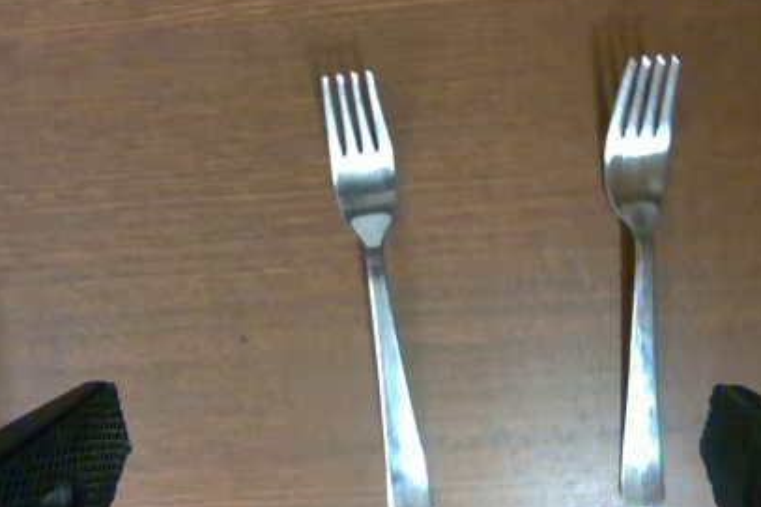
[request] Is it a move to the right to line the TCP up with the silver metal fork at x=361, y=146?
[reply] No
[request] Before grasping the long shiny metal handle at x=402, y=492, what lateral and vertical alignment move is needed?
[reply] The end effector points straight at the long shiny metal handle at x=402, y=492 after shifting 0.3 cm left and 15.5 cm down.
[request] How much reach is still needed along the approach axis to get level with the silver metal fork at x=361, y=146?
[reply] Looking down the gripper's axis, the fingertips are behind the silver metal fork at x=361, y=146 by 16.3 cm.
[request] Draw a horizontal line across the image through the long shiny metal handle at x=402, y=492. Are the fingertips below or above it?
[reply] In the image, the fingertips are above the long shiny metal handle at x=402, y=492.
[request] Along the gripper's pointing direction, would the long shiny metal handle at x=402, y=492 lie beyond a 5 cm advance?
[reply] Yes
